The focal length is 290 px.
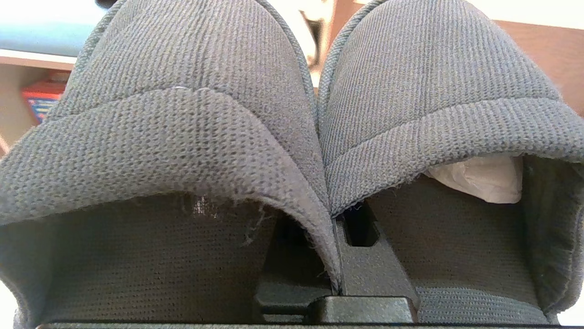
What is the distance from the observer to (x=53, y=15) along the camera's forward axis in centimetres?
57.9

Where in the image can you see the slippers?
(292, 114)

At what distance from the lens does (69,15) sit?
0.58 metres
